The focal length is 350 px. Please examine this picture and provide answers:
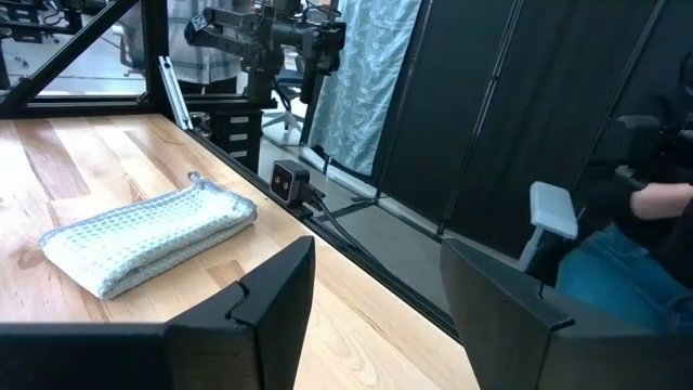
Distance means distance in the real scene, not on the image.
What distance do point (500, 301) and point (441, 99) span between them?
6.569 feet

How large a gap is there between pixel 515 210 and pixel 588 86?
2.102ft

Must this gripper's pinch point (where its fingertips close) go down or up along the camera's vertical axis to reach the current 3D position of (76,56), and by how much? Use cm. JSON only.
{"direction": "up", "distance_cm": 27.4}

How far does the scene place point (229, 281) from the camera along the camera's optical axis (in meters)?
0.339

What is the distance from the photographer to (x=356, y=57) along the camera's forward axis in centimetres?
235.0

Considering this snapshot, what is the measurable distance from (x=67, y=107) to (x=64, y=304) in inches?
21.07

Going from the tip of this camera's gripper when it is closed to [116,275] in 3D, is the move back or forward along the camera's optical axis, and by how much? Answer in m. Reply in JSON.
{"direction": "forward", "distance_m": 0.177}

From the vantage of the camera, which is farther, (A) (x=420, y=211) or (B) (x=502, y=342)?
(A) (x=420, y=211)

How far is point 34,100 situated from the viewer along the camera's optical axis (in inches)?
25.01

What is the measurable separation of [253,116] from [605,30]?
142.9cm

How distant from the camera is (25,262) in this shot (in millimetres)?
324

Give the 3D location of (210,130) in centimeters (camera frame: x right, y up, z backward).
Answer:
(-32.2, 15.6, -81.2)

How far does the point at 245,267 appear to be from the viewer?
14.21 inches

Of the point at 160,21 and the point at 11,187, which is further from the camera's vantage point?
the point at 160,21

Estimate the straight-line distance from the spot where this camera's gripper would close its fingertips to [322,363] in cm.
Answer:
21.2

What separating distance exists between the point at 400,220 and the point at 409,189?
221 mm

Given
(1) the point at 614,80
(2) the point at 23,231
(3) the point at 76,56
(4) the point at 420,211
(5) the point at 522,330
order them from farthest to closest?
(4) the point at 420,211 → (1) the point at 614,80 → (3) the point at 76,56 → (2) the point at 23,231 → (5) the point at 522,330

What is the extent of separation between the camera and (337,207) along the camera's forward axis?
2172 millimetres

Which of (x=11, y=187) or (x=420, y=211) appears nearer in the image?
(x=11, y=187)

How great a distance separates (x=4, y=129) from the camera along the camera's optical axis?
1.863 feet

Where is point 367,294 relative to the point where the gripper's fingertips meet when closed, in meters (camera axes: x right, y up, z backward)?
(0.009, -0.082, -0.258)

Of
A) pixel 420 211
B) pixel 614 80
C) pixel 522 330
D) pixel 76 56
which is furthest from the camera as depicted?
pixel 420 211

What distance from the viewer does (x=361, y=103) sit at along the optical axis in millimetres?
2411

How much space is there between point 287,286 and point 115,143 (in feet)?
2.149

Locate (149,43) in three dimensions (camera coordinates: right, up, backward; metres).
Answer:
(-0.394, 0.303, -0.686)

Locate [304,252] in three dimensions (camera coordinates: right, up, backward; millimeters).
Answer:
(-12, -14, -92)

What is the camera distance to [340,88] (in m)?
2.535
